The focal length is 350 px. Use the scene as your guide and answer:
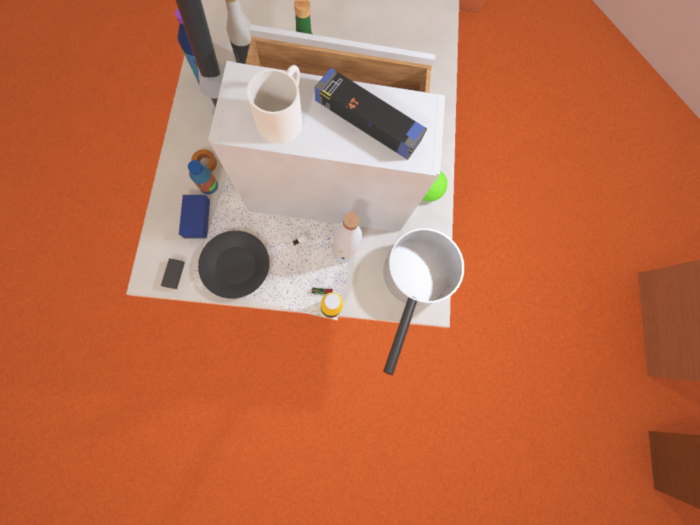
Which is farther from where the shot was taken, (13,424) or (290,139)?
(13,424)

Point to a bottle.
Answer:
[331,304]

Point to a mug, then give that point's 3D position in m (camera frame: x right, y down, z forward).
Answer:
(276,98), at (-0.123, -0.273, 0.576)

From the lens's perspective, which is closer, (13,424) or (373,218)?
(373,218)

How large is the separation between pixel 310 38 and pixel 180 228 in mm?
497

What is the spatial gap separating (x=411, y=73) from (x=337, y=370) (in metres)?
1.18

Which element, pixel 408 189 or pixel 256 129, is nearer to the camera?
pixel 256 129

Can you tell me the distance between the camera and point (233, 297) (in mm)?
802

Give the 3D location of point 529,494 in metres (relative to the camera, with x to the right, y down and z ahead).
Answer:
(0.747, 0.965, 1.440)

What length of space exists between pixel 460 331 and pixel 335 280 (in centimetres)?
93.7

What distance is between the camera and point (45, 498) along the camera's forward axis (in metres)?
1.31

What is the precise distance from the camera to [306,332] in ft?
4.97

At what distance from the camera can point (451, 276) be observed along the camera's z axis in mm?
838

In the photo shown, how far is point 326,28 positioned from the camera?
1.01m

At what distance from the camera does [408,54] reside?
2.151ft

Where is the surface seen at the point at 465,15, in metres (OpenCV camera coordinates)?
(0.654, -1.406, 1.972)

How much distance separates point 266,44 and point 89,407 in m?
1.51

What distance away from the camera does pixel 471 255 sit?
165.5 cm

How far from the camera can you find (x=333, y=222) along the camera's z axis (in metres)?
0.88
